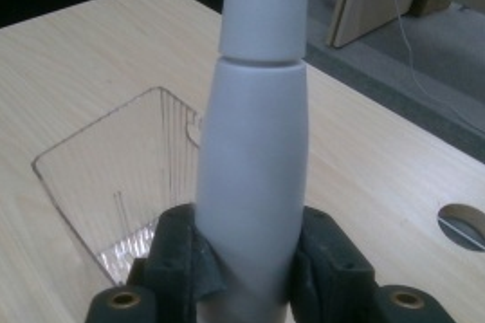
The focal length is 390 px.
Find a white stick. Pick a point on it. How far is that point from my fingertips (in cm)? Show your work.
Where the fingertips would meet: pixel (235, 232), depth: about 11.2 cm
White stick: pixel (251, 175), depth: about 7.8 cm
Forward = object depth - fingertip depth = 7.8 - 11.2 = -3.4 cm
Right of the fingertips: about 0.0 cm
Down from the fingertips: about -1.3 cm
Total distance = sqrt(forward^2 + right^2 + down^2) = sqrt((-3.4)^2 + 0.0^2 + (-1.3)^2) = 3.6 cm
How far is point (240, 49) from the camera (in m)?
0.071
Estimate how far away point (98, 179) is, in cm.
25.2
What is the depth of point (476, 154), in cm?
127.3
